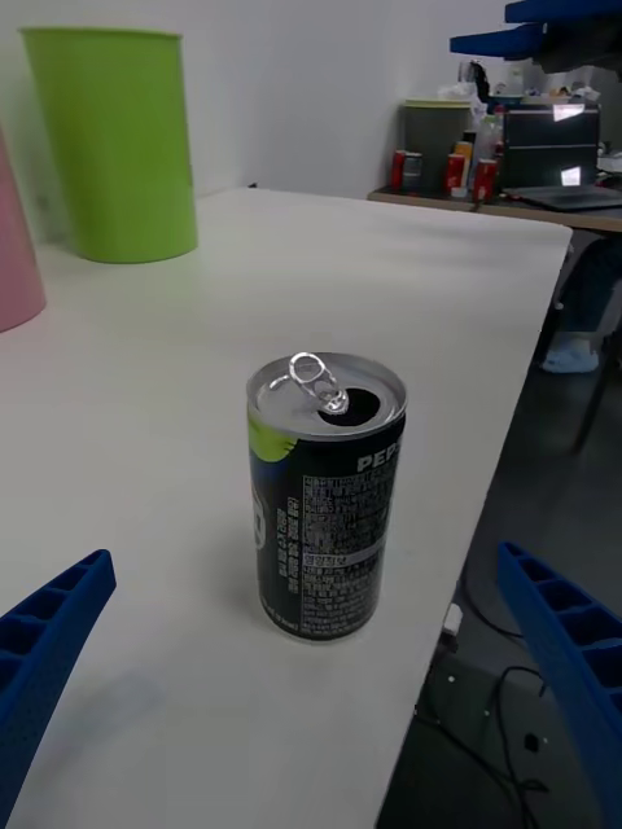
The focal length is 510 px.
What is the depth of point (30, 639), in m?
0.114
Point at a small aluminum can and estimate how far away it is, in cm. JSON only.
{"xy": [456, 165], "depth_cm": 150.4}
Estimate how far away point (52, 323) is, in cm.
45.8
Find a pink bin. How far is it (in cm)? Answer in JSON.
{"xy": [20, 283], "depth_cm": 44.8}
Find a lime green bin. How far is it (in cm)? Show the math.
Position in the image: (115, 122)
Edge pixels: (52, 148), (187, 137)
Apparent size = √((187 − 52)² + (148 − 137)²) = 135 px
Actual size ≈ 14.4 cm
Distance = focal length × actual size / apparent size = 510 × 14.4 / 135 = 54.4 cm
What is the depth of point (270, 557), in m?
0.185
